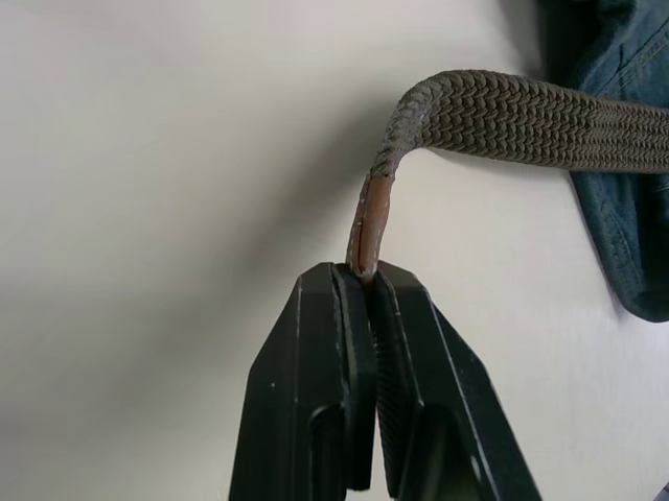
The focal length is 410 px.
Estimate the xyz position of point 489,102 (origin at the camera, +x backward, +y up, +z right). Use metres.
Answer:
(-0.129, 0.046, 0.049)

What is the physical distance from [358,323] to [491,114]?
9.6 centimetres

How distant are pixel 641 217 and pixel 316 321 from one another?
226mm

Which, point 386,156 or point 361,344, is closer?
point 361,344

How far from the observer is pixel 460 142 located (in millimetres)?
134

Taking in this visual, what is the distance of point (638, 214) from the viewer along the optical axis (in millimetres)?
215

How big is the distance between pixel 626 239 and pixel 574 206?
0.134 ft

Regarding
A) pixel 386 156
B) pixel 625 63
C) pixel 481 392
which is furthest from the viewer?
pixel 625 63

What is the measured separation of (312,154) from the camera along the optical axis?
0.110 m

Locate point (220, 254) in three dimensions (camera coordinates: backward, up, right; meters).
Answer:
(-0.101, -0.001, -0.028)

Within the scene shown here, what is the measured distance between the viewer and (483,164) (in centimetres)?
15.3

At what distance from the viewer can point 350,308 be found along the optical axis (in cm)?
7.1

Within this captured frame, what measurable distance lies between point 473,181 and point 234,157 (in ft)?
0.298

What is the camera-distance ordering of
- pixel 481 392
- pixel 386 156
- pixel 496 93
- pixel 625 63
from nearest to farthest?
pixel 481 392 → pixel 386 156 → pixel 496 93 → pixel 625 63

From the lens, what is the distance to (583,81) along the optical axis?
0.162 metres

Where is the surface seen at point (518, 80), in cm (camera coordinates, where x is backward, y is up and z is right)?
(-13.3, 5.5, 6.0)

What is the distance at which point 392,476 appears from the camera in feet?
0.216

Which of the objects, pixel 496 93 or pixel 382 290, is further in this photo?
pixel 496 93

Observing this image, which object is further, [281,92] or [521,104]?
[521,104]

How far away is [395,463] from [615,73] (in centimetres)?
19.1

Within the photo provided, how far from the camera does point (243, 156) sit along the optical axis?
0.334 feet

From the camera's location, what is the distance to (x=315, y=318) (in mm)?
67

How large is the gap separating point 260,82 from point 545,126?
0.103 m
